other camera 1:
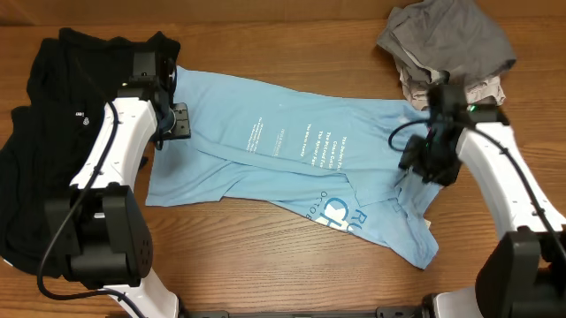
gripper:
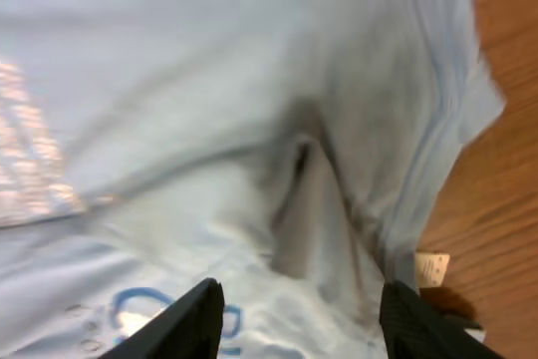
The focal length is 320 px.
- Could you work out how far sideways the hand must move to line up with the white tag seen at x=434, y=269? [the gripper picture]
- 8.5 cm to the right
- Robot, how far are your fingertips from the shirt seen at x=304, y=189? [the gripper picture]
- 9.6 cm
